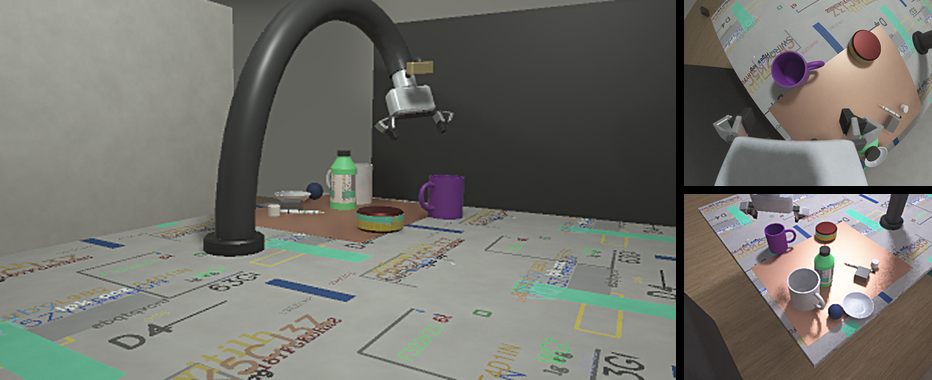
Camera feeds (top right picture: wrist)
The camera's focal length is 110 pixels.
the bowl at column 879, row 159 compared to the can at column 864, row 46, nearer: the can
the block at column 891, row 123 compared to the spot at pixel column 698, row 42, nearer: the block at column 891, row 123
the spot at pixel column 919, row 52 camera distance: 23 centimeters
Euclidean distance the block at column 891, row 123 to the spot at pixel column 834, row 27: 32 centimeters
measured distance the bowl at column 879, row 159 to the can at column 864, row 46: 37 centimeters
the mug at column 792, row 69–the cylinder at column 904, row 108 distance: 35 centimeters
distance between the pencil at column 890, row 111 and the spot at pixel column 698, row 42: 287 centimeters
range to the cylinder at column 904, row 108: 24 centimeters
